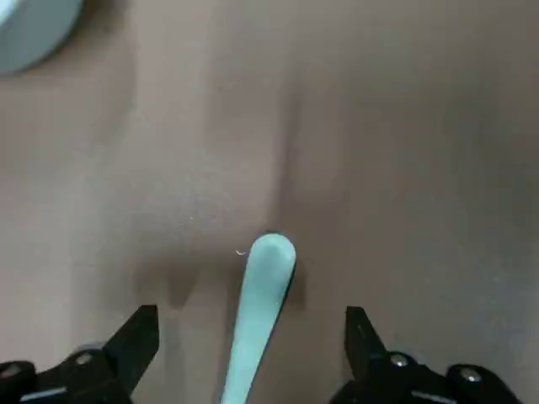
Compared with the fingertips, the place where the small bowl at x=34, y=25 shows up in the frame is higher.
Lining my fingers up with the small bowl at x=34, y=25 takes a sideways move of 7.8 cm to the left.
